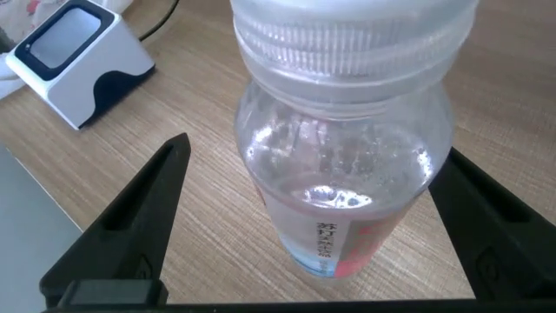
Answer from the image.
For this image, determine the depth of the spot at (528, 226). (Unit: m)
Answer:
0.073 meters
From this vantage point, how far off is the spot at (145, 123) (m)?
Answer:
0.315 meters
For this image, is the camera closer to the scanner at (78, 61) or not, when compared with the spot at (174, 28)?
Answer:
Yes
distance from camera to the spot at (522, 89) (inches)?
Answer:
11.4 inches
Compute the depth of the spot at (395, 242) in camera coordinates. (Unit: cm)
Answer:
22.3 centimeters
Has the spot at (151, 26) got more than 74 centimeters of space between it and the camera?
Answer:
No
